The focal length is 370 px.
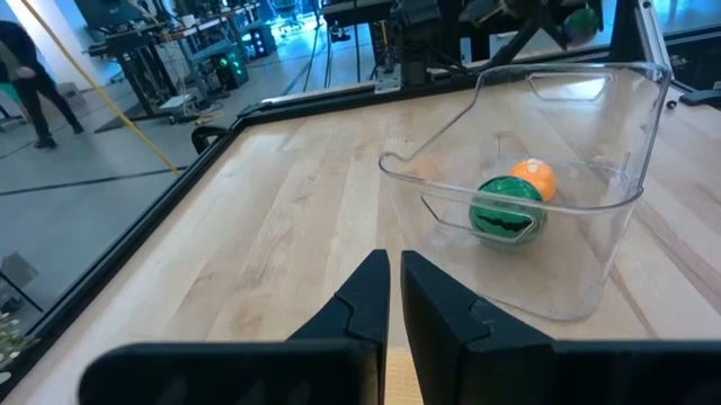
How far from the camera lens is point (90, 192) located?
273.8cm

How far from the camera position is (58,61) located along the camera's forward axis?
14.324 feet

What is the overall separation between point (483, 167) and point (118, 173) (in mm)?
3286

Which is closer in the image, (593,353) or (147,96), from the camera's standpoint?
(593,353)

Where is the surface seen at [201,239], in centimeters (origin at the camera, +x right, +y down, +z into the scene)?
(-19.7, 4.0, 44.2)

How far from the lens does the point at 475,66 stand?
0.73m

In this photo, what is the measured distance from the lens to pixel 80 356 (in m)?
0.32

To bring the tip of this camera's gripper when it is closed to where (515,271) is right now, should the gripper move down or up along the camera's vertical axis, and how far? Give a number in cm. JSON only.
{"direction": "down", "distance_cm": 3.6}

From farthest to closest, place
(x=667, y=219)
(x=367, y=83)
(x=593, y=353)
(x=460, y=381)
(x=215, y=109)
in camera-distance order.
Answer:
(x=215, y=109) → (x=367, y=83) → (x=667, y=219) → (x=460, y=381) → (x=593, y=353)

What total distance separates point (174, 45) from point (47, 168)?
167.7 cm

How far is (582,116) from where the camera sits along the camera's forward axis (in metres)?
0.51

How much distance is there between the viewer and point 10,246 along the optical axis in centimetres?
225.7

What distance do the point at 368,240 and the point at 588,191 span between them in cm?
23.0

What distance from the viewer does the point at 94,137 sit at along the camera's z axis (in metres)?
3.99

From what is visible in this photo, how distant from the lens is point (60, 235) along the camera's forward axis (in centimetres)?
224.6

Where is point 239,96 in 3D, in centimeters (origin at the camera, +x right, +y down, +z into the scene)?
(-124.8, -110.6, 365.8)

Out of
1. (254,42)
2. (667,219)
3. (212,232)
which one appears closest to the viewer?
(667,219)

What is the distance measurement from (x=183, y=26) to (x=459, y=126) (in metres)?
3.97

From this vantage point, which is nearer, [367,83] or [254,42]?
[367,83]

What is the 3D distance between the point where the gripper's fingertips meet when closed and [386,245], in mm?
257

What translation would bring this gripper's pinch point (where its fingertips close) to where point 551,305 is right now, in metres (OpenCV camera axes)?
(0.131, 0.056, 0.162)

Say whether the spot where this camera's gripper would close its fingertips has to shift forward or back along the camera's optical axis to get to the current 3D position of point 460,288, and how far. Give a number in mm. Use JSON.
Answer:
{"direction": "back", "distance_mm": 31}

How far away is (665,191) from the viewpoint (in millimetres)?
347

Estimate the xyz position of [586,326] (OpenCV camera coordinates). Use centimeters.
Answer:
(15.5, 8.4, 25.2)

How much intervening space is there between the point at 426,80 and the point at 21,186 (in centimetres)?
395.2

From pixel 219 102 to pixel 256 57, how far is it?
162.6 centimetres

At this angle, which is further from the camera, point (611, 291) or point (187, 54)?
point (187, 54)
